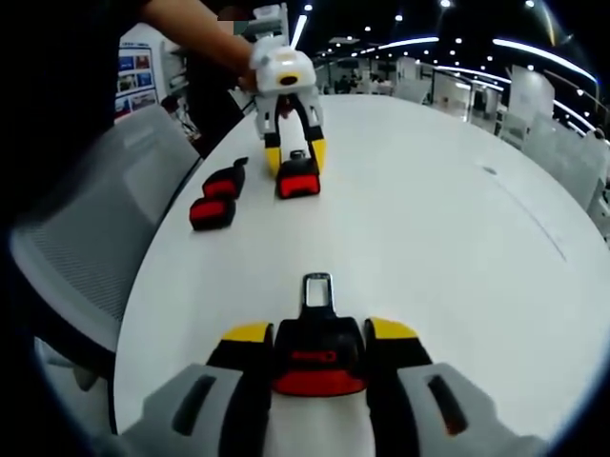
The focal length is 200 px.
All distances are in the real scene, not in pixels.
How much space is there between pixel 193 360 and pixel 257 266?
9.8 centimetres

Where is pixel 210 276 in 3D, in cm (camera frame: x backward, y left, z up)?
(-16.3, 9.2, -3.9)

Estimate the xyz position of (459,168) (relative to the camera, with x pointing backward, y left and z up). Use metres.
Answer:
(-0.289, -0.278, 0.122)

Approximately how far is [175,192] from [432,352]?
0.429m

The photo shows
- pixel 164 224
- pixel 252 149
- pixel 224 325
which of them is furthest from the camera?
pixel 252 149

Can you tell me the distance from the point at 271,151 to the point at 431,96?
6339 mm

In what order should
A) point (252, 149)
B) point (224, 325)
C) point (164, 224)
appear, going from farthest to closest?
point (252, 149) > point (164, 224) > point (224, 325)

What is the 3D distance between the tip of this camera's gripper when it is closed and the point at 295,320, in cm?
2.4

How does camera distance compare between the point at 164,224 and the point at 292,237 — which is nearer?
the point at 292,237

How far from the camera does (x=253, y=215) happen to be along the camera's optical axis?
223mm

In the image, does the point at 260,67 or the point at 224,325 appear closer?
the point at 224,325

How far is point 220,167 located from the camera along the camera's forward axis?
0.356 meters

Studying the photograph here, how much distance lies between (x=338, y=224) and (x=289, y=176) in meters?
0.079

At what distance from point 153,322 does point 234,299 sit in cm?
8.8

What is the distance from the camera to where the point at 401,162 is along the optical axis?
30.3cm

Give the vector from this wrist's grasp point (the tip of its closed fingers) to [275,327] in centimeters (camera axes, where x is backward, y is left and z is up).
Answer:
(-0.2, 2.9, -0.4)

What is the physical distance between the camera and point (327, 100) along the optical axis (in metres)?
1.026

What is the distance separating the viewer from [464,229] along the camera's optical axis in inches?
7.00

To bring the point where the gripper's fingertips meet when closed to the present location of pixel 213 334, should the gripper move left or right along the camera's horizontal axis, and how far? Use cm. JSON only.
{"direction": "left", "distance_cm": 7.7}

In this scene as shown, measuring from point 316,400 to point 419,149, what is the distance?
1.450 ft

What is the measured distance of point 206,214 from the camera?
19.5cm

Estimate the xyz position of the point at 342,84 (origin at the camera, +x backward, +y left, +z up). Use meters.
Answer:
(-4.720, -0.917, 4.433)

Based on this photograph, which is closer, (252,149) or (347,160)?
(347,160)

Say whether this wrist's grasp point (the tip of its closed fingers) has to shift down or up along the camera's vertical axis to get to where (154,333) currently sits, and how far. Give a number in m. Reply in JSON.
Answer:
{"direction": "down", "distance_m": 0.025}

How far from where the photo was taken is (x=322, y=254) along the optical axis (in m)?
0.173

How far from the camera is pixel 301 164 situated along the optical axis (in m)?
0.247

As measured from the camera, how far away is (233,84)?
2.837ft
